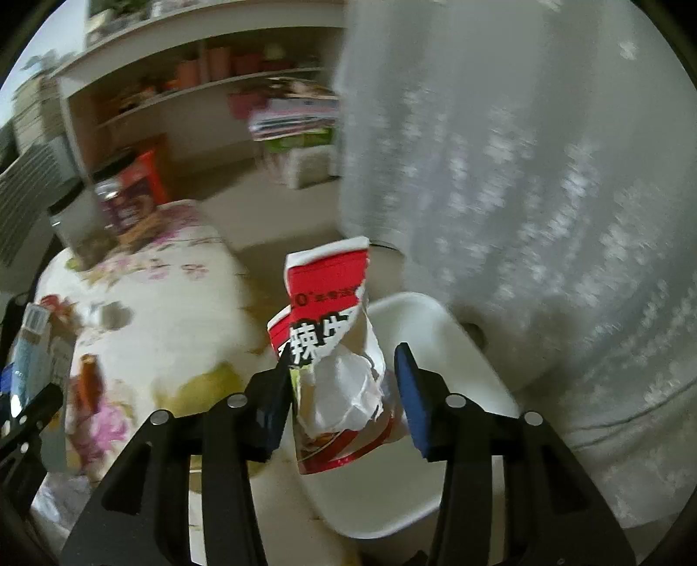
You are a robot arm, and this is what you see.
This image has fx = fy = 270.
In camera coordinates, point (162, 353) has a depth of 10.0 inches.
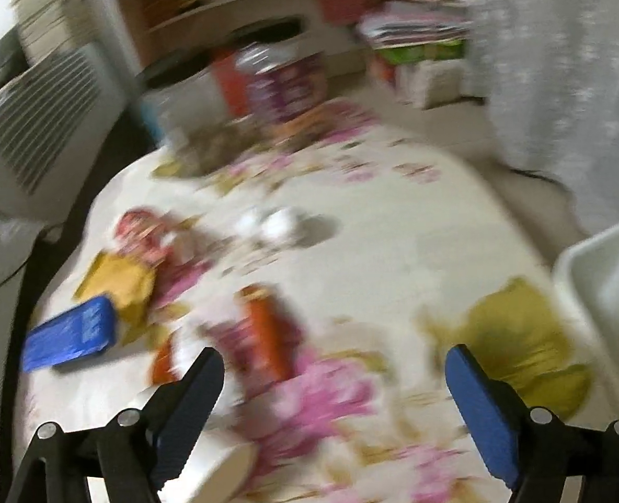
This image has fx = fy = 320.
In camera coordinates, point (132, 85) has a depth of 36.3 inches.
